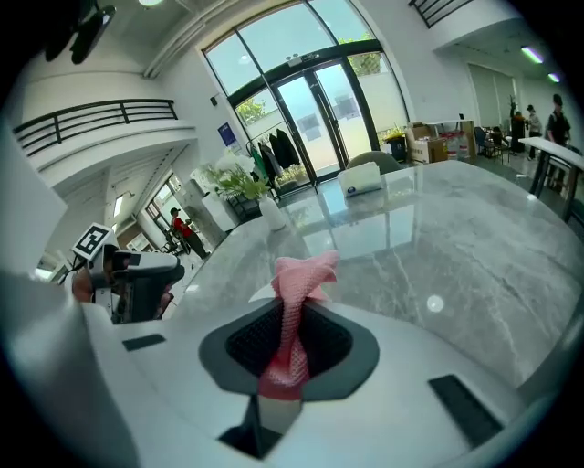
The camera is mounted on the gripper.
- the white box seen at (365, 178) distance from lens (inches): 16
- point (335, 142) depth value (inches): 103
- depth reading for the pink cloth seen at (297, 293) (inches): 4
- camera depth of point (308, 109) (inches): 90
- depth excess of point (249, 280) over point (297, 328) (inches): 9
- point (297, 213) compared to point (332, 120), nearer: point (297, 213)
